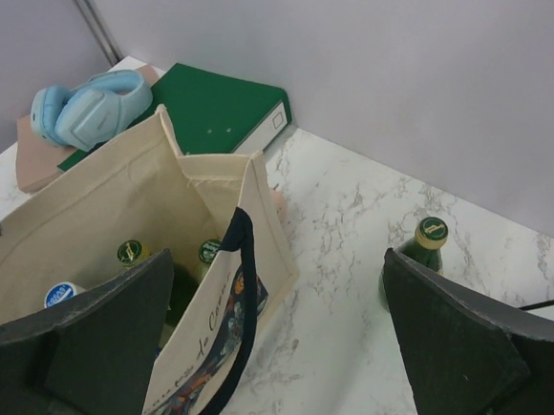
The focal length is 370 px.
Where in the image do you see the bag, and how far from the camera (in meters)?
[102, 211], 0.368 meters

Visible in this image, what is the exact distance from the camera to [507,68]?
1.256 feet

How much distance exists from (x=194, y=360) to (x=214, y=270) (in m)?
0.085

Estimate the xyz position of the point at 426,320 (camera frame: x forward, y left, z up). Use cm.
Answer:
(10.6, -4.3, -3.3)

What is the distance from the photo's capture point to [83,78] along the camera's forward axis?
34.39 inches

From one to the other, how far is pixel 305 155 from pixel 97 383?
577 millimetres

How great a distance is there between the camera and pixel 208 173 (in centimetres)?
33.8

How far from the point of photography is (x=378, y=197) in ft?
1.907

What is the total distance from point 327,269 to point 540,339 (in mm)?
468

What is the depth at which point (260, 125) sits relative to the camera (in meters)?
0.608

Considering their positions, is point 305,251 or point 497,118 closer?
point 497,118

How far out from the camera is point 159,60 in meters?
0.810

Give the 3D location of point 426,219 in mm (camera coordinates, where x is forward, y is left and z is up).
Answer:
(341, -138, -11)

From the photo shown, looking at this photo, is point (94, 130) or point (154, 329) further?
point (94, 130)

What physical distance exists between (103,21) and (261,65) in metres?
0.447

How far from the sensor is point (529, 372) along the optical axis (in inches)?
2.44

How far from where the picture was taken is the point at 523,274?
1.595 feet

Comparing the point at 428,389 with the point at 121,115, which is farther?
the point at 121,115
